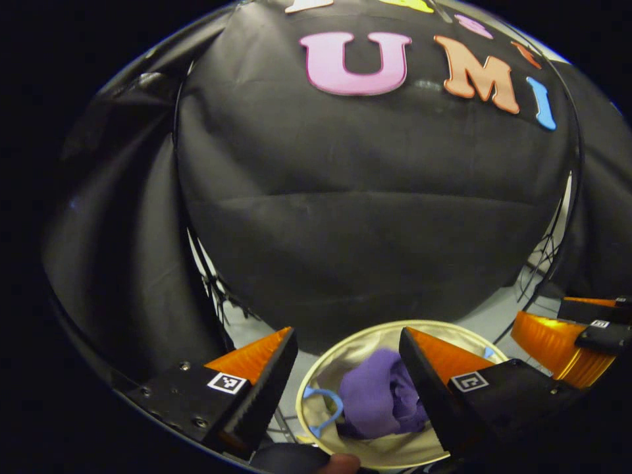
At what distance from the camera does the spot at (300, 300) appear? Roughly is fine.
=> roughly 62 cm
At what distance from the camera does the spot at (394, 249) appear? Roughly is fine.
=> roughly 53 cm
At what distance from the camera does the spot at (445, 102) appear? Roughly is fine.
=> roughly 34 cm
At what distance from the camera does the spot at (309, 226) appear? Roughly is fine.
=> roughly 51 cm
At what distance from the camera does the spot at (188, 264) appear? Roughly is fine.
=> roughly 45 cm
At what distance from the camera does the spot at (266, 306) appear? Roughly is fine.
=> roughly 64 cm
